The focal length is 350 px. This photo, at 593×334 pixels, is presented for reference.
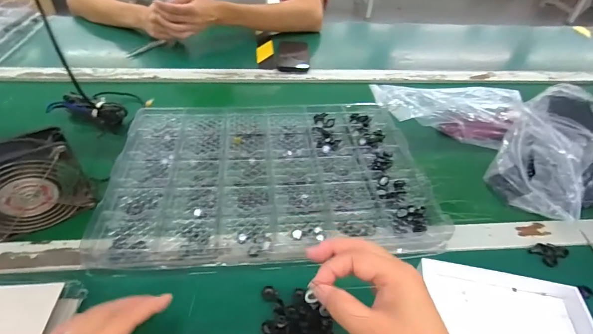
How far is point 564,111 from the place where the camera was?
24.51 inches

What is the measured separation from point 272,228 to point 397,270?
8.90 inches

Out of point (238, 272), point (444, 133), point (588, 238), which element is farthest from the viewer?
point (444, 133)

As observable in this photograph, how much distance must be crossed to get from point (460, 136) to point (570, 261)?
10.47 inches

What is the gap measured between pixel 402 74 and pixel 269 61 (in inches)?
12.30

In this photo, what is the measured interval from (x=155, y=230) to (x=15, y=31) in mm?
774

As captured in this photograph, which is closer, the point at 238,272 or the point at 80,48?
the point at 238,272

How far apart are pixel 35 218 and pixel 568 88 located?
2.840 feet

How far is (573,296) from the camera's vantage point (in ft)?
1.284

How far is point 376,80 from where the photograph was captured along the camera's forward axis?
0.786 m

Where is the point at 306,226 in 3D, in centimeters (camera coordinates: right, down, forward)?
(1.3, 7.8, 45.1)

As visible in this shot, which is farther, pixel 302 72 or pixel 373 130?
pixel 302 72

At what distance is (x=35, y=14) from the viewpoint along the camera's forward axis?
931mm

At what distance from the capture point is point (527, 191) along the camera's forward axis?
0.504 meters

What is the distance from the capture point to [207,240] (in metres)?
0.427

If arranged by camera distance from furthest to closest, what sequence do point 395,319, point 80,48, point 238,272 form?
point 80,48 > point 238,272 > point 395,319

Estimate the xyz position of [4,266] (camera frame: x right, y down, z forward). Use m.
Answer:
(-0.344, 0.117, 0.407)

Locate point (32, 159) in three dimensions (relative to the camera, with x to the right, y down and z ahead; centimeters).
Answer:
(-30.4, -0.8, 39.9)

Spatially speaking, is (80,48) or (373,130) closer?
(373,130)

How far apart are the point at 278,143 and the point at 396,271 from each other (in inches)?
15.16

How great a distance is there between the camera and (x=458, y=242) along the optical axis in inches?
18.34

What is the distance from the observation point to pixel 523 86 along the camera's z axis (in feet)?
2.492

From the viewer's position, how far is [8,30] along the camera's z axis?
2.710ft
